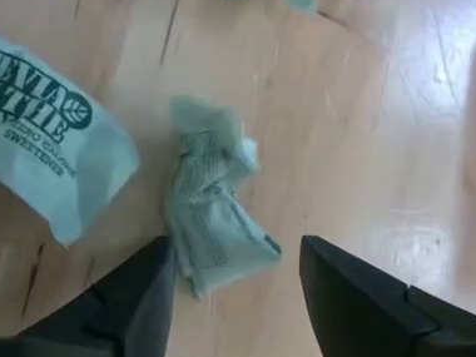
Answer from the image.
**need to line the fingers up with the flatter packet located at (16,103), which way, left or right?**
left

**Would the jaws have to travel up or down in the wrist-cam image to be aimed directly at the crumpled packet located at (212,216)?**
up

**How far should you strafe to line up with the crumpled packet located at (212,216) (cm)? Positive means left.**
+0.9

